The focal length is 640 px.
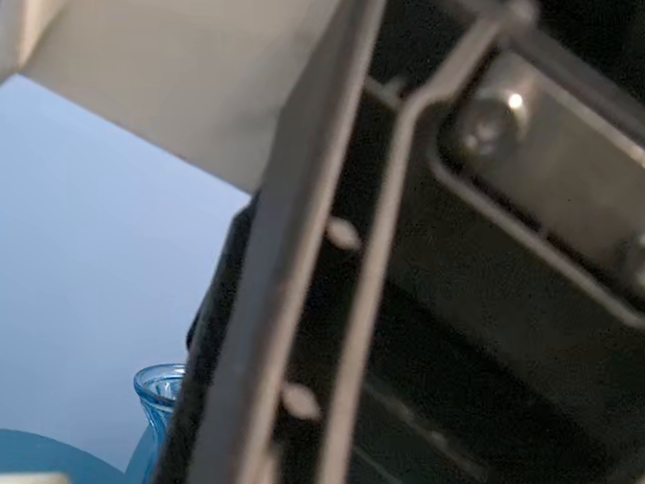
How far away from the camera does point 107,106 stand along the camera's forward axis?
0.327 feet

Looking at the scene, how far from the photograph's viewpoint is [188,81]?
0.323 ft

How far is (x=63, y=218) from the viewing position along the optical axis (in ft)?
1.945

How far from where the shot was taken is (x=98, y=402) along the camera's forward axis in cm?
61.4

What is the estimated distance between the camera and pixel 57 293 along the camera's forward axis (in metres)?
0.598

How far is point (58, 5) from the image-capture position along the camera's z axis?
0.091 meters

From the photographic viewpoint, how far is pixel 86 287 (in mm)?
602

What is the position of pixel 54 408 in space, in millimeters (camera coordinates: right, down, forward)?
(-275, 155, 608)

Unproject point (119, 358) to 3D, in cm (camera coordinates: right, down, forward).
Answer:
(-20.4, 10.7, 61.2)

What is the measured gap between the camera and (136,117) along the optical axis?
10.1 centimetres

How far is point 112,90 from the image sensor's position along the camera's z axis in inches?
3.87
